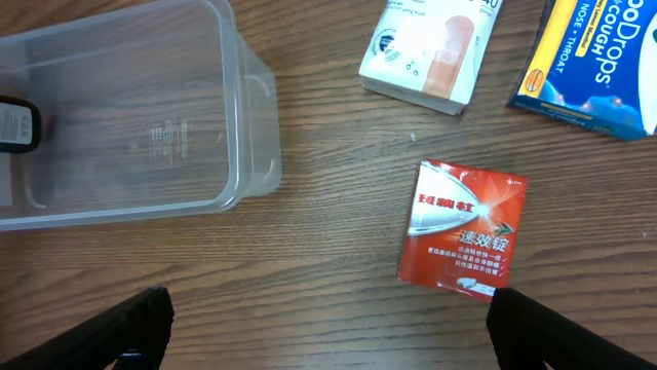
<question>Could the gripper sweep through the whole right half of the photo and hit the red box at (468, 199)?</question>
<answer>yes</answer>
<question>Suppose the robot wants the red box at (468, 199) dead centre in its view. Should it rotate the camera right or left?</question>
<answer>right</answer>
